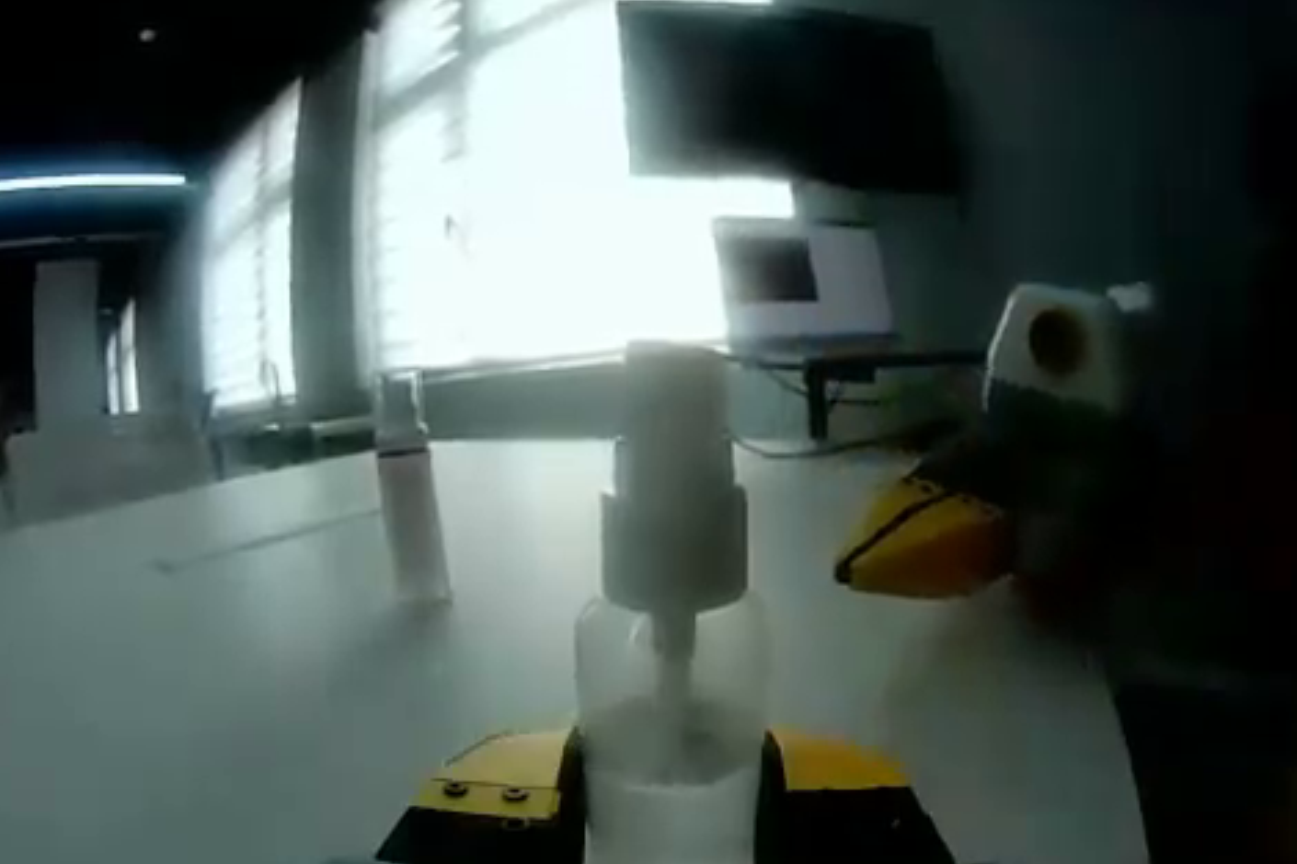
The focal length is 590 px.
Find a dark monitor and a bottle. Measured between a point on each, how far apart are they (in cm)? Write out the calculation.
Dark monitor: pixel (735, 89), depth ~ 78.9 cm
Bottle: pixel (669, 652), depth ~ 8.1 cm
Gap across the image ~ 68.0 cm
Depth gap = 78.9 - 8.1 = 70.8 cm
Distance = sqrt(gap across the image**2 + depth gap**2) = sqrt(68.0**2 + 70.8**2) = 98.2 cm
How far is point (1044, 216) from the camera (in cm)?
75.6
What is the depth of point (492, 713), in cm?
17.9
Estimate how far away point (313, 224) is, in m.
2.13
